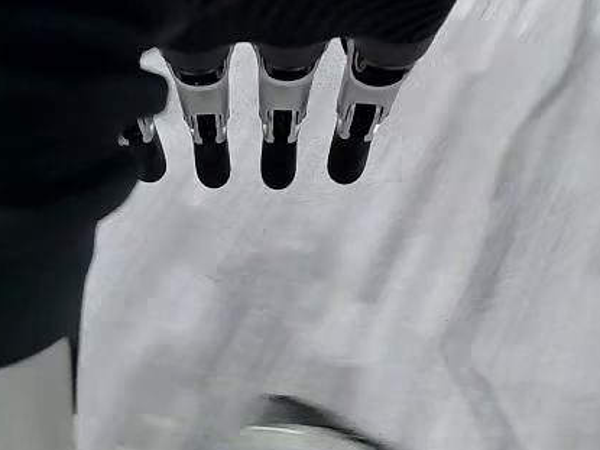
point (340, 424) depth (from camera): 55.5 centimeters.
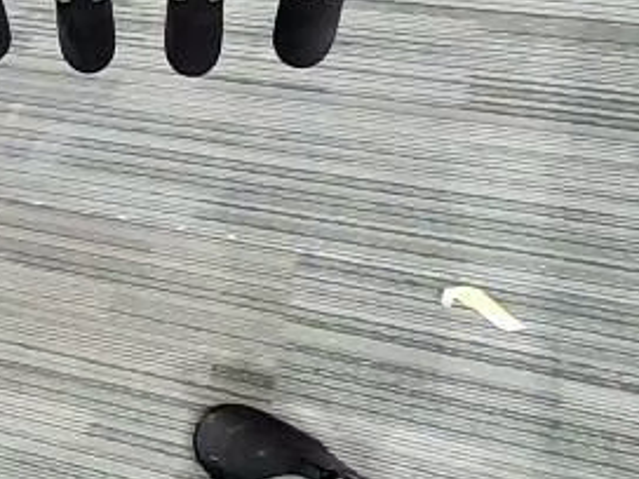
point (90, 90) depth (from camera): 67.4 centimeters.
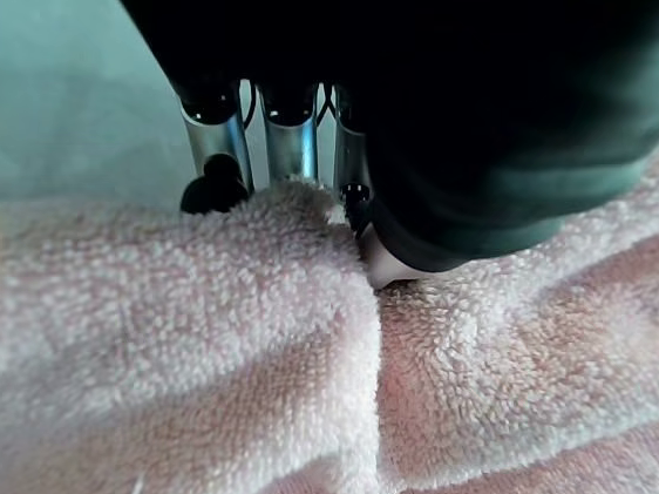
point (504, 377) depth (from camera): 8.0 centimeters.
